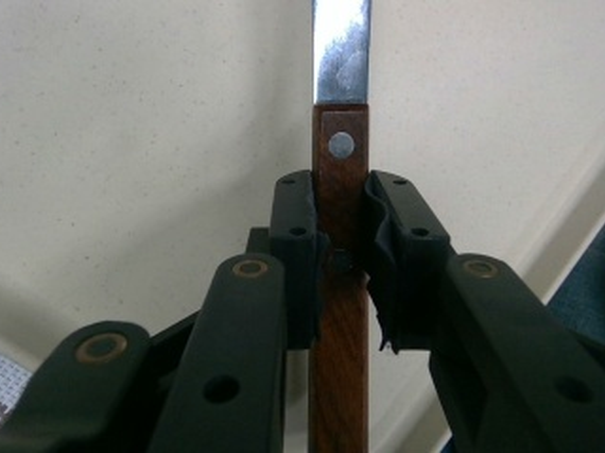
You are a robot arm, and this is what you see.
The distance between the lens and the surface at (475, 59) is 14.0 cm.
From the viewpoint, the surface at (212, 240) is farther than the steel blade seen at (343, 51) by approximately 2.2 cm.
The distance from the camera to the surface at (167, 180) is 11.0 cm.
Relative to the camera, the surface at (103, 385) sits at a depth of 5.4 cm.
The surface at (161, 97) lies at roughly 10.7 cm from the camera.
